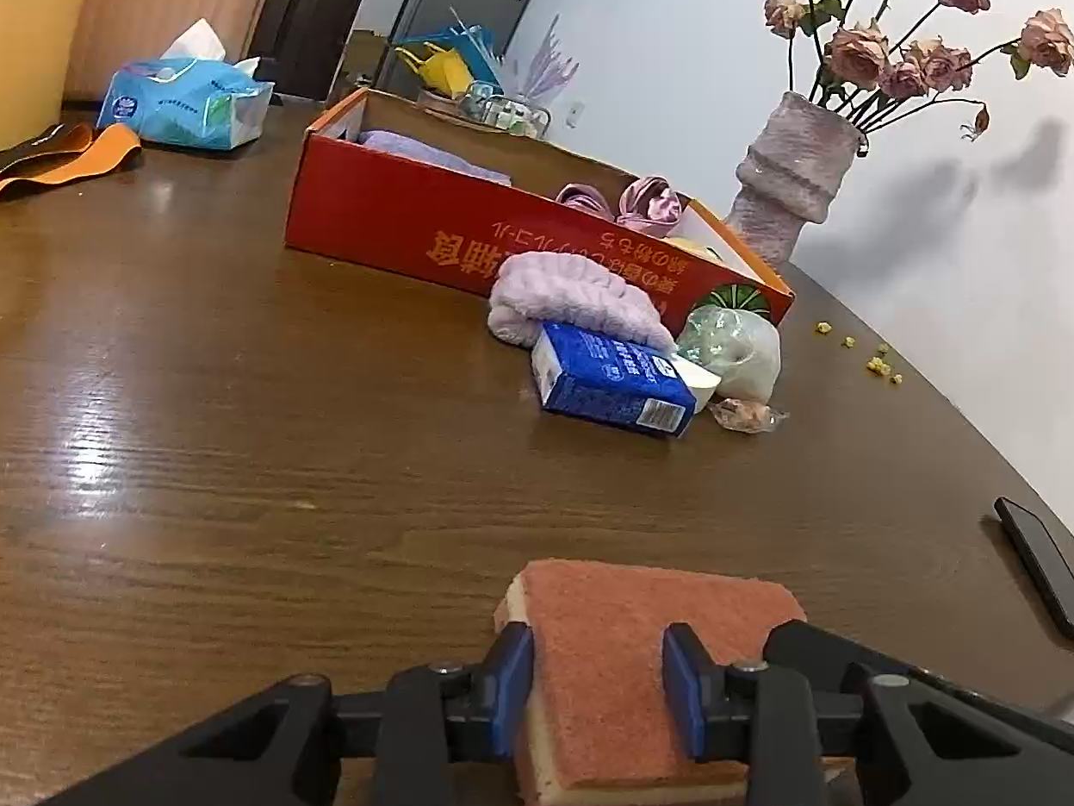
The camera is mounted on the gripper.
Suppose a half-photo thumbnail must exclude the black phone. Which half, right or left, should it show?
left
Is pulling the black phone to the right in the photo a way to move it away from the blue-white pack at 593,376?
yes
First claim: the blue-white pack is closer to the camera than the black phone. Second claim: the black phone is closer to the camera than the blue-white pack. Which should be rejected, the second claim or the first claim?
the second claim
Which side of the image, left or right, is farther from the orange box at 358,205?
right
